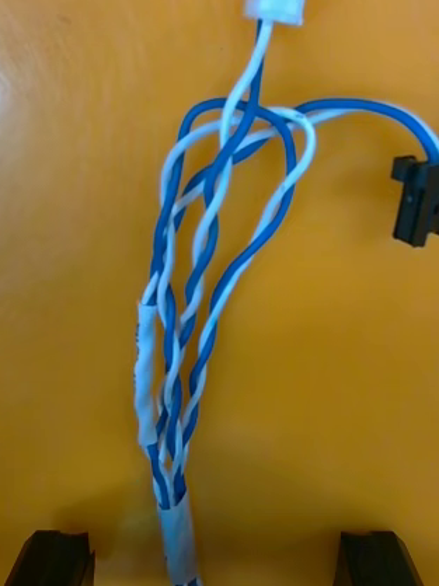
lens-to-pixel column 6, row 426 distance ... 9 centimetres
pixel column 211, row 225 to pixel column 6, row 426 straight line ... 6 centimetres
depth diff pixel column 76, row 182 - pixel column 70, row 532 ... -3 centimetres
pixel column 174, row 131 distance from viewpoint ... 7 centimetres
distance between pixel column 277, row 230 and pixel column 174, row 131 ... 2 centimetres
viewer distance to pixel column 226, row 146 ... 6 centimetres
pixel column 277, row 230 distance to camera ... 7 centimetres
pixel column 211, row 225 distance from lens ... 7 centimetres
